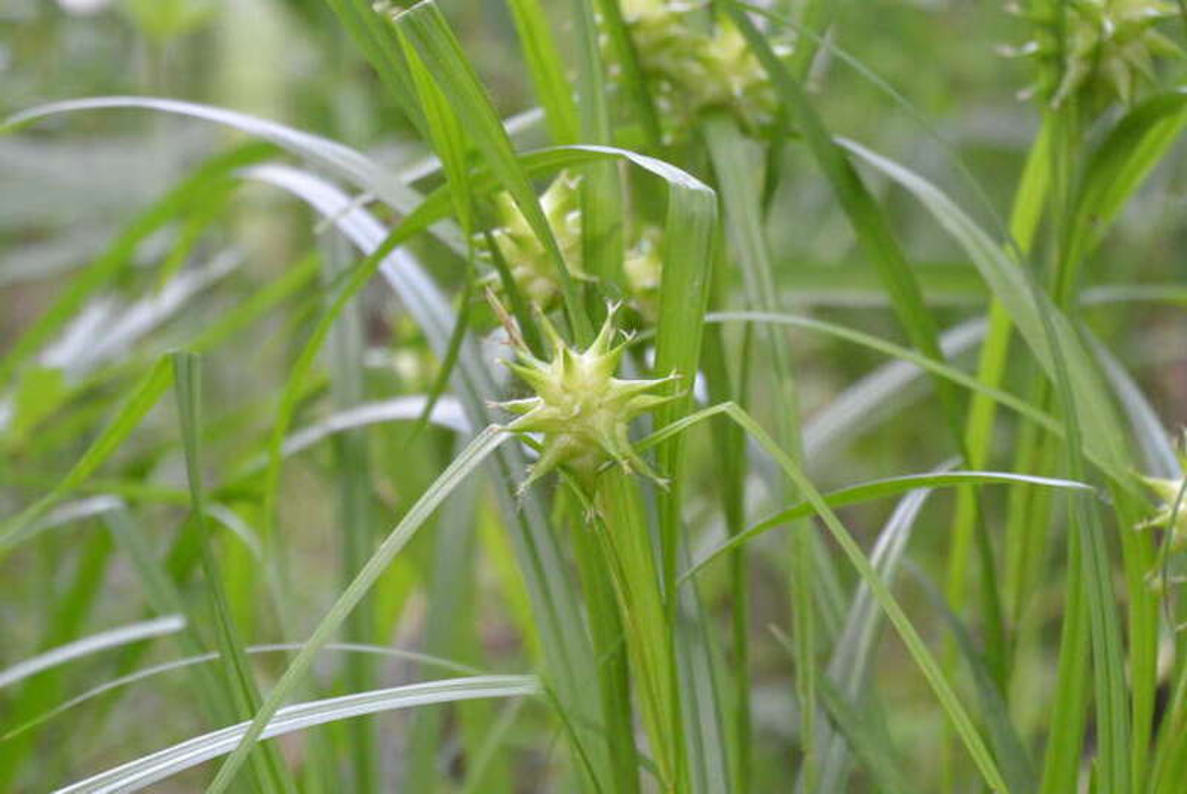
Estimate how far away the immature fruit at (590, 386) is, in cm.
175.0
